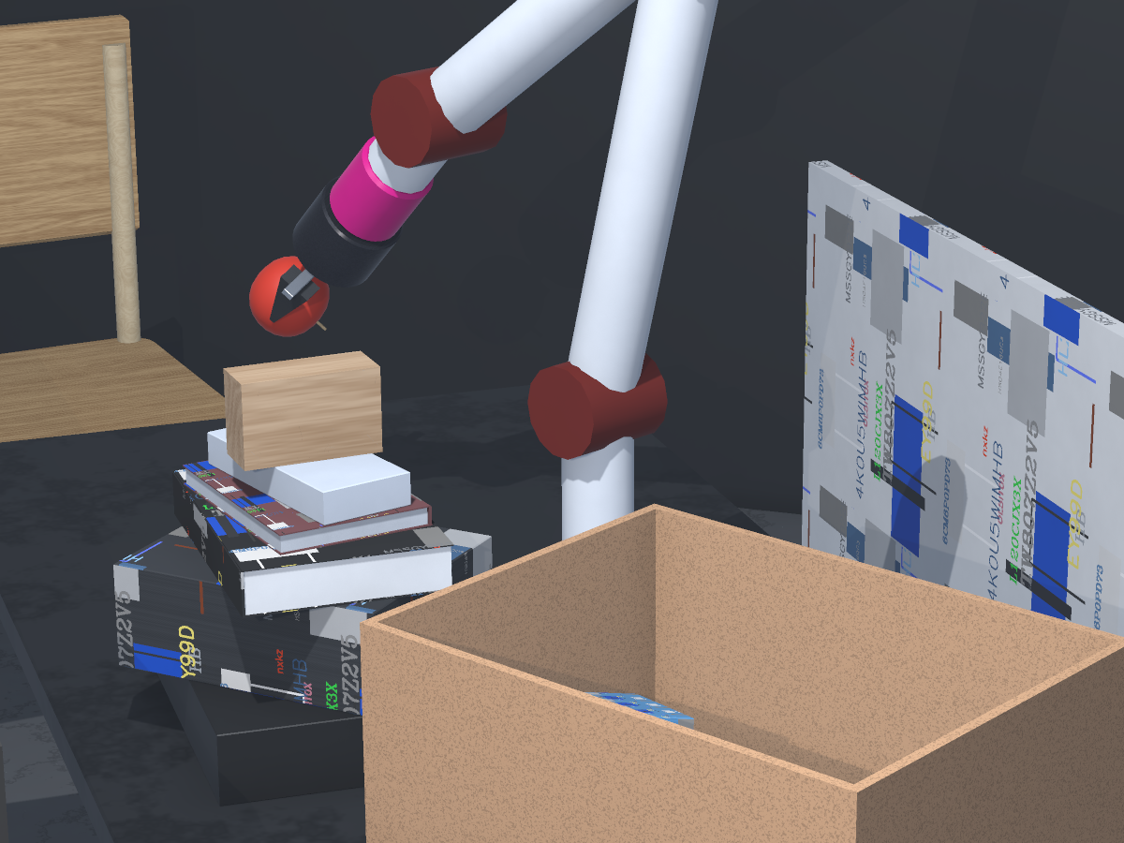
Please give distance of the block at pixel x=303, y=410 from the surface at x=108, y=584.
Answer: Looks like 0.44m.
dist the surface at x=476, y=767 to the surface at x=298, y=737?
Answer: The distance is about 0.22m.
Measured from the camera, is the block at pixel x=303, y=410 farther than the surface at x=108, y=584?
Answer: No.
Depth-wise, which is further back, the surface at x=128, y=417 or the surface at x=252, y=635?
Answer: The surface at x=128, y=417 sits farther back.
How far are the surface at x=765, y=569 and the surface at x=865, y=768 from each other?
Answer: Roughly 0.15m.
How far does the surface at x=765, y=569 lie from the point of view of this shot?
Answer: About 2.17m from the camera.
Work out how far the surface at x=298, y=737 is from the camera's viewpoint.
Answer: Somewhere near 2.15m.
